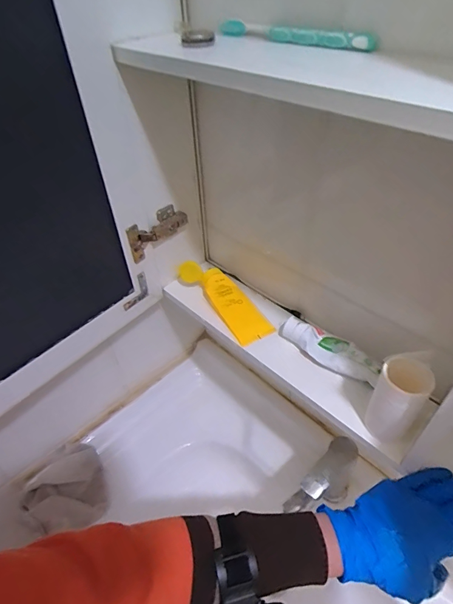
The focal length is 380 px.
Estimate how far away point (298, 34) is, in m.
0.363
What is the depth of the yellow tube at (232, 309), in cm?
60.7
